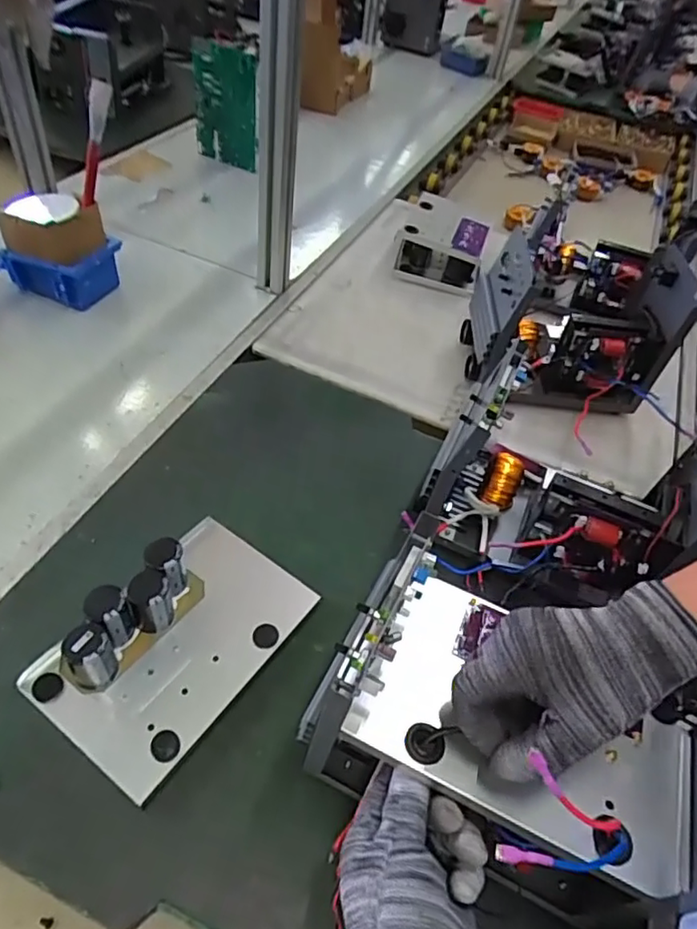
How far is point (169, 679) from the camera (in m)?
0.49
